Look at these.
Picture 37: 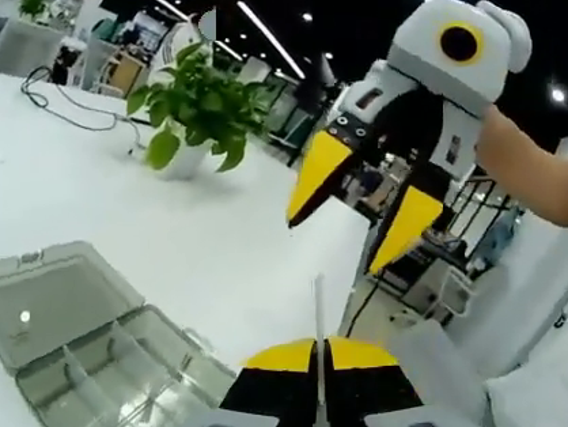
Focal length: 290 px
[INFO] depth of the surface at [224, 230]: 59 centimetres
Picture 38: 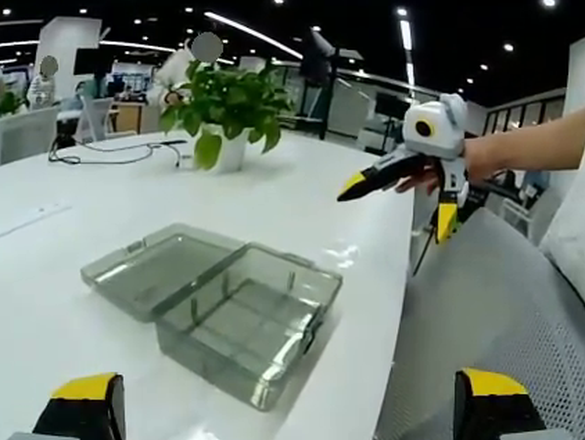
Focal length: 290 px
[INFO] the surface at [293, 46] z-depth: 498 centimetres
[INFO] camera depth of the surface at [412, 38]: 391 centimetres
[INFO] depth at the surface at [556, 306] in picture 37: 109 centimetres
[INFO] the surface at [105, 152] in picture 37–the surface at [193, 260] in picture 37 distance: 37 centimetres
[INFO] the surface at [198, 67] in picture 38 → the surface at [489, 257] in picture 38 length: 78 centimetres
